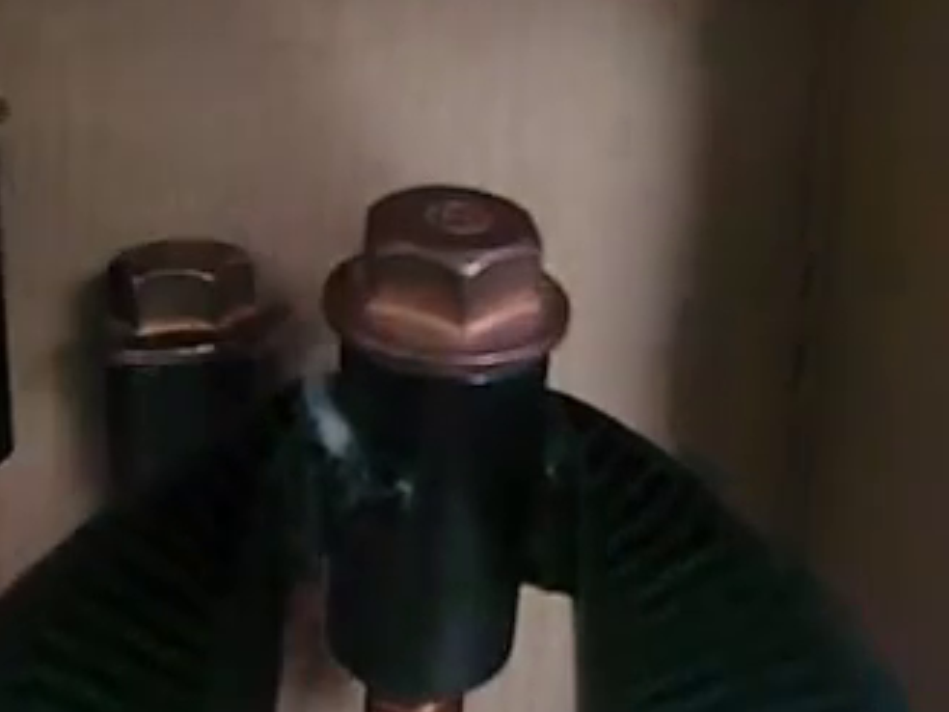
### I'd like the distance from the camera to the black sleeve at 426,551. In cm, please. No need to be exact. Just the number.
12

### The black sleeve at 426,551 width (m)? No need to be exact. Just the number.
0.02

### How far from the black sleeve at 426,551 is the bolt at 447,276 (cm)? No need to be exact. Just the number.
3

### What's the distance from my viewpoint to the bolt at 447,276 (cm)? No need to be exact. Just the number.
11

